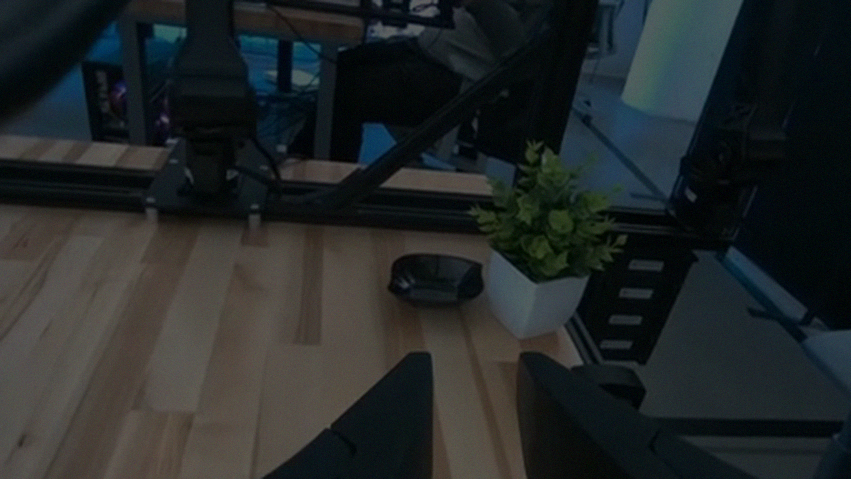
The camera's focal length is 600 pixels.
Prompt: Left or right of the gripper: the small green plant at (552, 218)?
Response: Right.

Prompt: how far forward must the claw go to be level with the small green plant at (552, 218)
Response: 372 mm.

